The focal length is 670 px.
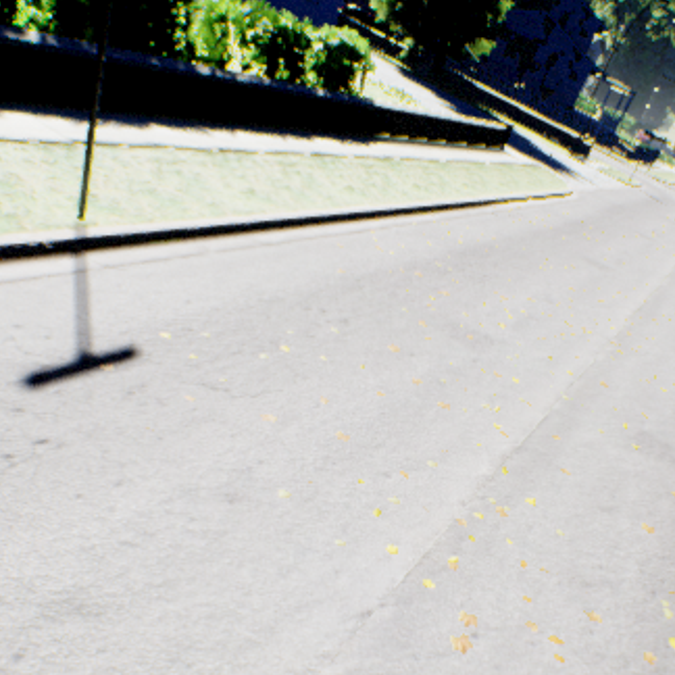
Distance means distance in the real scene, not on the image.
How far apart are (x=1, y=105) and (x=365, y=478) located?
7114 millimetres

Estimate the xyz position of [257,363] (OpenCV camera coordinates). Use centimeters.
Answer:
(-67, 26, 616)

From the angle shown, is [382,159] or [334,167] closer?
[334,167]

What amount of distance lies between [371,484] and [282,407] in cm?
106

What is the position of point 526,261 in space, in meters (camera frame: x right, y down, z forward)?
(3.67, -1.45, 12.88)

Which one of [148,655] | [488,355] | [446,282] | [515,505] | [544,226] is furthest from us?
[544,226]

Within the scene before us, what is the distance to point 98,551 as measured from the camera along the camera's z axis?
3795 millimetres

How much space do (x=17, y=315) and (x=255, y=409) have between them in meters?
1.88

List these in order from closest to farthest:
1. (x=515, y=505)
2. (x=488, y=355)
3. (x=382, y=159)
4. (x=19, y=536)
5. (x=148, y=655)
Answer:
(x=148, y=655) < (x=19, y=536) < (x=515, y=505) < (x=488, y=355) < (x=382, y=159)

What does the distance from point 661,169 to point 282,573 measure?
65.6 meters

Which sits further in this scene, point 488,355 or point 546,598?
point 488,355

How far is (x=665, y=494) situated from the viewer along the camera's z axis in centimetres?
643

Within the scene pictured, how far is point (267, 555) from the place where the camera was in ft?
13.5

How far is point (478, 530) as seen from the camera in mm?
4942

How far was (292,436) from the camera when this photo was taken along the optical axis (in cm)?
532

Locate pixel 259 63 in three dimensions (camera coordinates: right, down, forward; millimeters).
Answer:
(-1356, -5172, 14518)

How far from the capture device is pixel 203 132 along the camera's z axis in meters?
11.9

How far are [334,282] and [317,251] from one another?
92cm

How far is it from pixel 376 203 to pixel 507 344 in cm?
438

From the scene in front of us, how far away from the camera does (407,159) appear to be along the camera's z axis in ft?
54.6

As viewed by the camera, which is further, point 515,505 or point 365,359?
point 365,359

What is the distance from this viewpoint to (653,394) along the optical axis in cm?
895

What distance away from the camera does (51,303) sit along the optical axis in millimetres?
5988
